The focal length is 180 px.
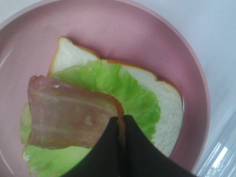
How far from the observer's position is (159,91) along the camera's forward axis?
16.8cm

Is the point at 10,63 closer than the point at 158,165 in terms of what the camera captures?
No

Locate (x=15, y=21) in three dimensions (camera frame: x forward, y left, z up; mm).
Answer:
(135, 74, 44)

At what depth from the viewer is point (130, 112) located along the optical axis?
0.163 metres

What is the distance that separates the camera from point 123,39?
0.573ft

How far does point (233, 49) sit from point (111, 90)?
0.481 feet

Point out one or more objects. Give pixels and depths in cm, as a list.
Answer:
- lettuce [136,100]: 16.3 cm
- bacon [70,118]: 13.5 cm

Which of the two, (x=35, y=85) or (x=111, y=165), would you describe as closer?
(x=111, y=165)

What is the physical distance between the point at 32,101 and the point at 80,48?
2.18 inches

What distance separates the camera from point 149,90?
0.545ft

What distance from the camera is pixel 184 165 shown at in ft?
0.603

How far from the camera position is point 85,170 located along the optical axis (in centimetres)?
6.4

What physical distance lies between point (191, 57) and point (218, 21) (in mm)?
69

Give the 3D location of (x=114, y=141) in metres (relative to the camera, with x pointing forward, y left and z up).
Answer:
(0.087, 0.002, -0.028)

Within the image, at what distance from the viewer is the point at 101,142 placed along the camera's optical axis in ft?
0.284

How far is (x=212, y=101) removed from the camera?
20.8 cm

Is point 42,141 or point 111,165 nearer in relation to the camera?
point 111,165

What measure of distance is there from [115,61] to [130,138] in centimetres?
8.6
